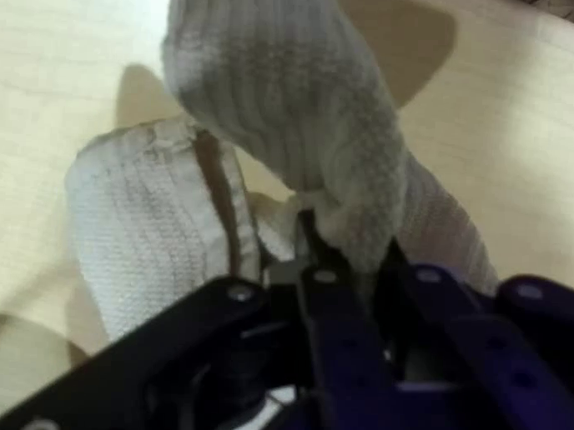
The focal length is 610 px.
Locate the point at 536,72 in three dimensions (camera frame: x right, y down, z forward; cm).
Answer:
(17.2, -10.0, 44.0)

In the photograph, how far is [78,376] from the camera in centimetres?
9.6

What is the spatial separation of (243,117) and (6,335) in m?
0.300

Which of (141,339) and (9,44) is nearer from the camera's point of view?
(141,339)

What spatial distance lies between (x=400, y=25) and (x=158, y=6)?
0.535 ft

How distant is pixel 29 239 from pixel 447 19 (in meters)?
0.316

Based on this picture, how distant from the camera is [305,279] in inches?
5.13

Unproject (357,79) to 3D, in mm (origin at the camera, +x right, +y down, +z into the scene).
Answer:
(16, -31, 143)

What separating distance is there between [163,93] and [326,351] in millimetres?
322

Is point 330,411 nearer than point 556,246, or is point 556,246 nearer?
point 330,411

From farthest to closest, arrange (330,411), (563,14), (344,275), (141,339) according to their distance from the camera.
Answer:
1. (563,14)
2. (344,275)
3. (141,339)
4. (330,411)

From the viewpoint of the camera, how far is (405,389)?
9.9 centimetres

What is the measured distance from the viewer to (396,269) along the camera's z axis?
13.9cm

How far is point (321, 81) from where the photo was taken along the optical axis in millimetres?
145

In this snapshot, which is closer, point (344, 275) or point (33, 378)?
point (344, 275)

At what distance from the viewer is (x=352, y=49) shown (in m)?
0.145

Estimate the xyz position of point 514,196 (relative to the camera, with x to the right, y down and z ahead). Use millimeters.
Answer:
(158, -14, 443)

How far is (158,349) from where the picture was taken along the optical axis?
10.3 centimetres

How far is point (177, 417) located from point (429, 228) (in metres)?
0.082

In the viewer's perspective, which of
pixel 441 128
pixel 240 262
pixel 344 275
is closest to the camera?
pixel 344 275

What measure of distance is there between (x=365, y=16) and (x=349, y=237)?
0.303 metres

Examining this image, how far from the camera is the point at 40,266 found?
384 mm

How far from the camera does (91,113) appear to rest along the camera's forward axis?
38.3 cm
